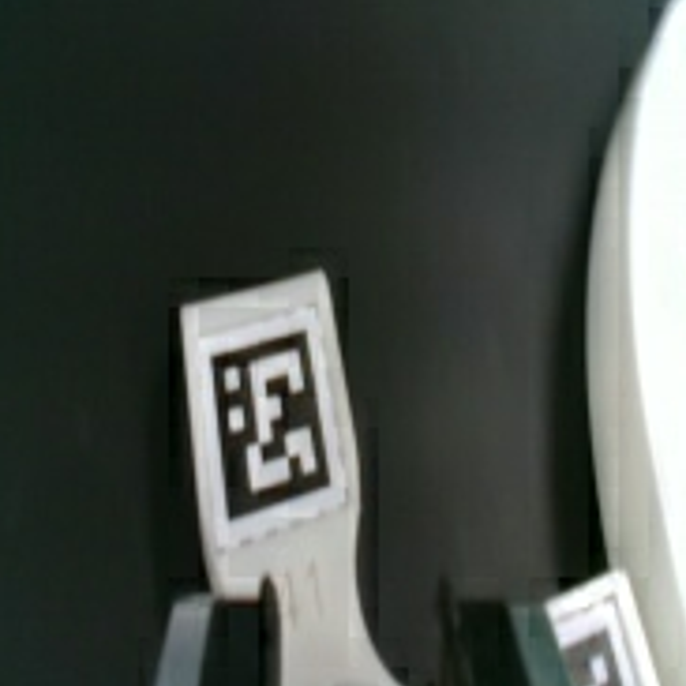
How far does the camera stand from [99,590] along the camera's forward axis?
0.11 meters

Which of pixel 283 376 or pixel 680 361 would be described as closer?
pixel 283 376

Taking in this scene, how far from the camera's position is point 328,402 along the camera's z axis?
100mm

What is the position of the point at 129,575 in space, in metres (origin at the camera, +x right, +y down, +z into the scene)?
(-0.041, 0.025, 0.112)

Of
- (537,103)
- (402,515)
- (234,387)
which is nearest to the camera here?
(234,387)

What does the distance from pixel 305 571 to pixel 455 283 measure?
2.71 inches

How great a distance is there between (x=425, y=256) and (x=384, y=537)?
0.04 m

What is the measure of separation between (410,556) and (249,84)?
7.8 centimetres

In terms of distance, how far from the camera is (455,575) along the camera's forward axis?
12.4 centimetres

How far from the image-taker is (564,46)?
17.6cm

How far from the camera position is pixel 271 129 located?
0.484ft

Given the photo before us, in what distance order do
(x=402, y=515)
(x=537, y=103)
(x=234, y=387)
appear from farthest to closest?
(x=537, y=103), (x=402, y=515), (x=234, y=387)

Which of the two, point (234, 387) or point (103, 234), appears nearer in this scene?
point (234, 387)

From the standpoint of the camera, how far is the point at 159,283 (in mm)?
130

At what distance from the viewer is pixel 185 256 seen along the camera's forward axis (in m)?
0.13

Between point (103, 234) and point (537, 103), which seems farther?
point (537, 103)

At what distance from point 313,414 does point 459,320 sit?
0.06m

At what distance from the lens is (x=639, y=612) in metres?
0.12

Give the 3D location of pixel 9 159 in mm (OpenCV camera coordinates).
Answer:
(-75, -23, 132)

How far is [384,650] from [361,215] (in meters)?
0.06

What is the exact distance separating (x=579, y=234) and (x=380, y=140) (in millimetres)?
54

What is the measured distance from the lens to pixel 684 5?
0.16m

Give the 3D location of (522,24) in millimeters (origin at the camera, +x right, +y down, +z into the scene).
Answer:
(53, -53, 175)
